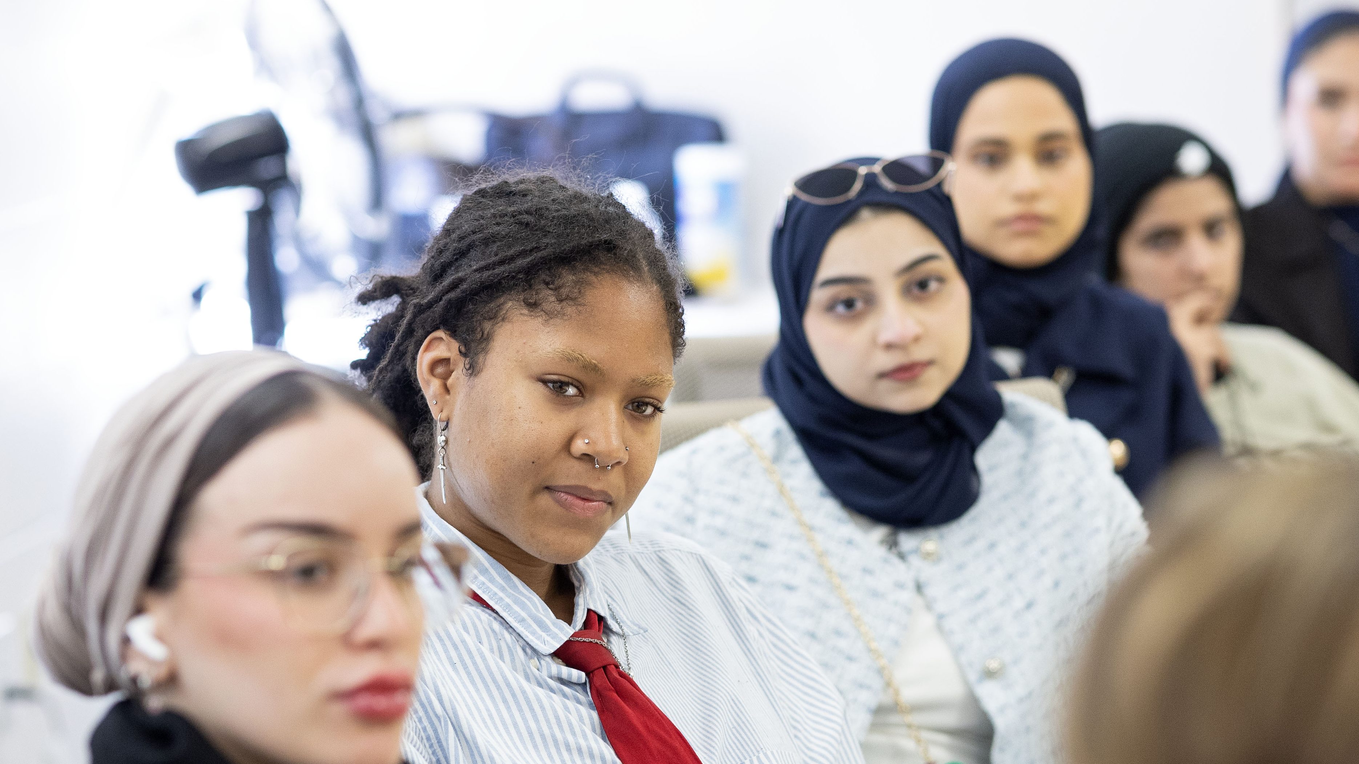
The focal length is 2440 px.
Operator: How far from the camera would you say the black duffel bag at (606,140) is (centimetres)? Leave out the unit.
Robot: 387.5
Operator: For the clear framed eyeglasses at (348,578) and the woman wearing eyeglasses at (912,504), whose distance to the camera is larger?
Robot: woman wearing eyeglasses
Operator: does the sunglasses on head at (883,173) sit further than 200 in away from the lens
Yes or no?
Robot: No
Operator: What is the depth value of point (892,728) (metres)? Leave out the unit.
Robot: 2.039
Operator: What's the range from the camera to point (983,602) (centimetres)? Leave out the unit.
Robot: 207.9
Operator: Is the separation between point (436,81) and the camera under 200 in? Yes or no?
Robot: Yes
